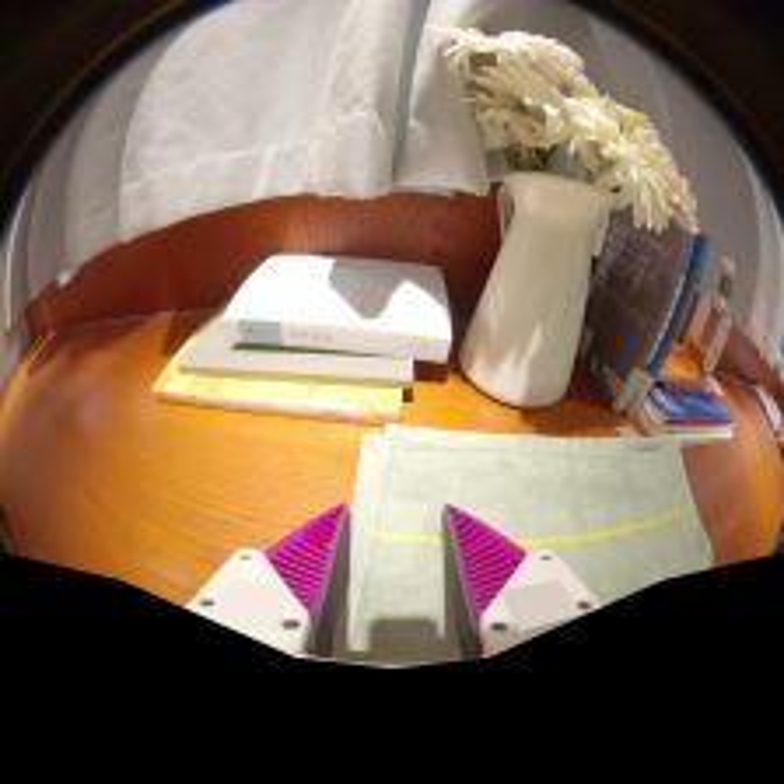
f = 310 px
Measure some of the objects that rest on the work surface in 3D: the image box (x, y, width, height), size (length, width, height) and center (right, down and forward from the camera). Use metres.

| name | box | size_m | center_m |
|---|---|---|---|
| yellow book | [150, 329, 252, 95] | [0.272, 0.053, 0.018] | [-0.128, -0.002, 0.279] |

